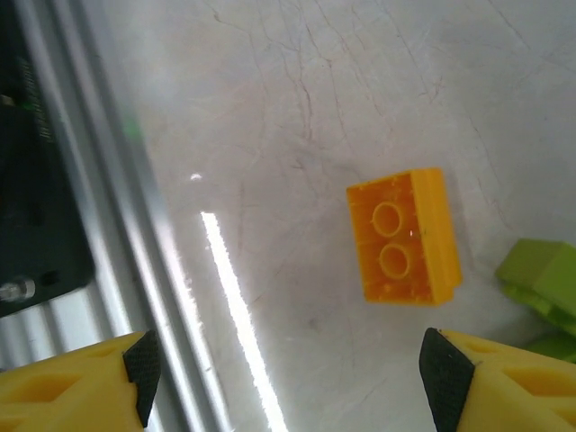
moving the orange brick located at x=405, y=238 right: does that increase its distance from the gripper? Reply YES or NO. YES
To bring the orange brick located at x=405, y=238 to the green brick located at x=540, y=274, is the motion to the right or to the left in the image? right
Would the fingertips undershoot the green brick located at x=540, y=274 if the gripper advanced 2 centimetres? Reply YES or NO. YES
